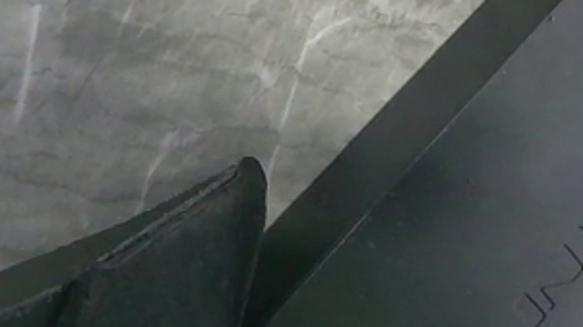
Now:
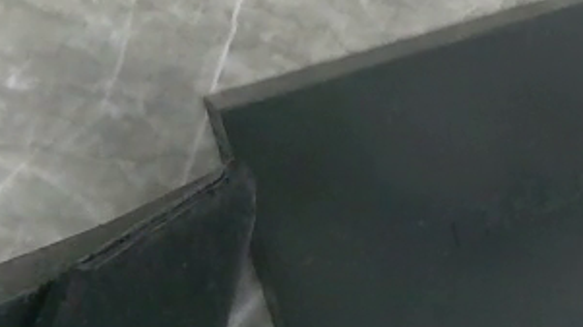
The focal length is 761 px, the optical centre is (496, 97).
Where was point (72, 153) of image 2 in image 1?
out of view
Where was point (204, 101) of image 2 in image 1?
hidden
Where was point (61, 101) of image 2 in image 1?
out of view
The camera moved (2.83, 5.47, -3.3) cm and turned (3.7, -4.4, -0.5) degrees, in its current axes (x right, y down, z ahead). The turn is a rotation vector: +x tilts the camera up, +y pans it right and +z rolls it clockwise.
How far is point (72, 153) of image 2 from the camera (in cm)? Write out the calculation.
In image 1: out of view, so can't triangulate
Estimated depth ≈ 17.6 cm
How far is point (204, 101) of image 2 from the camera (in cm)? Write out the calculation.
In image 1: hidden, so can't triangulate
Estimated depth ≈ 18.8 cm
